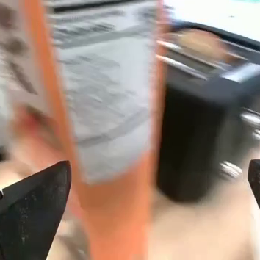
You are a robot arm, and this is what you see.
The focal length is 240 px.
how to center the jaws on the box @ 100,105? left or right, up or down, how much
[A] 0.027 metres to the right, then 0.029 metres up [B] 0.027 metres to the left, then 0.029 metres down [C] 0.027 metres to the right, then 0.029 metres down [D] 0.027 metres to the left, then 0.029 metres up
D

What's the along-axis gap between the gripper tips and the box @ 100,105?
0.007 metres

